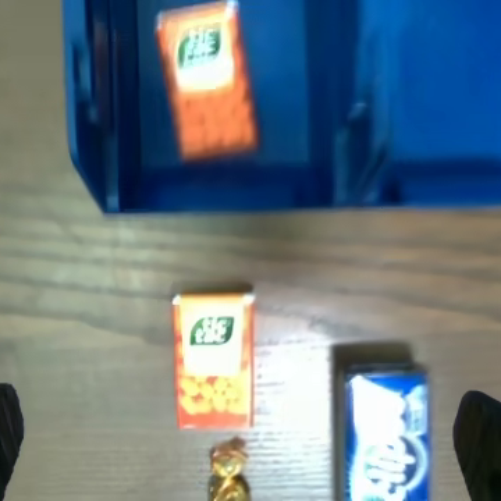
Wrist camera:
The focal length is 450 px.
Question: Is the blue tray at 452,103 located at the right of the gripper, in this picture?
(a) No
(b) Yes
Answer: b

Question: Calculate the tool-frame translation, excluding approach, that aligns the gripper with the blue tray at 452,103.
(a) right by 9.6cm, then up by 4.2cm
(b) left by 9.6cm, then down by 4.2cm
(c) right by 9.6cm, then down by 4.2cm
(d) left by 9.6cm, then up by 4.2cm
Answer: a

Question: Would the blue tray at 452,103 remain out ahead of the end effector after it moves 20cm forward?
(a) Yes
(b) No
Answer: b

